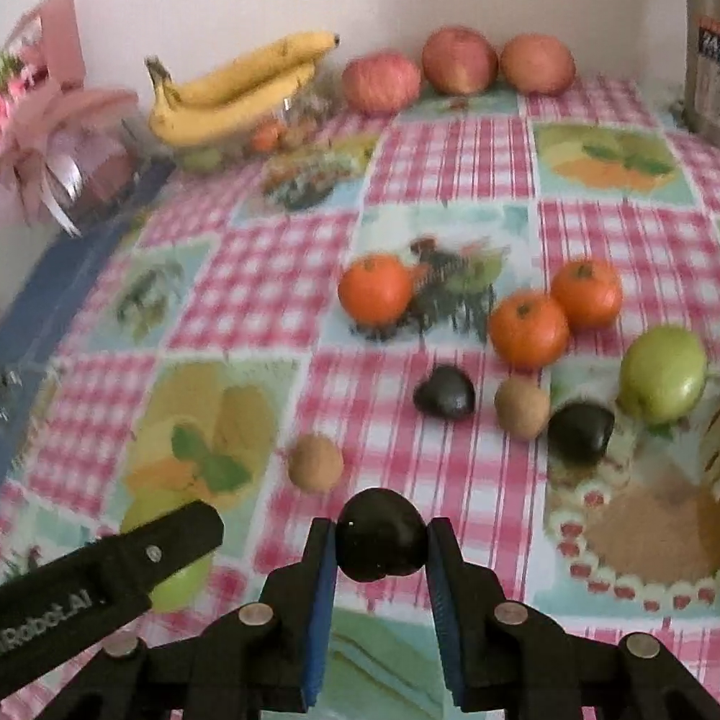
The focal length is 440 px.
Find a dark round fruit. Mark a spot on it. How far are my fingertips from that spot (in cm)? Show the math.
Where the fingertips would meet: pixel (379, 540), depth ≈ 12.9 cm
Dark round fruit: pixel (381, 534), depth ≈ 11.3 cm
Forward = object depth - fingertip depth = 11.3 - 12.9 = -1.6 cm
Right of the fingertips ≈ 0.0 cm
Down from the fingertips ≈ -0.6 cm
Straight-line distance = √(forward² + right² + down²) = √((-1.6)² + 0.0² + (-0.6)²) = 1.7 cm
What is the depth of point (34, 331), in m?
0.39
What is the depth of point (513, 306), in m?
0.19
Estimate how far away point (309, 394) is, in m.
0.23
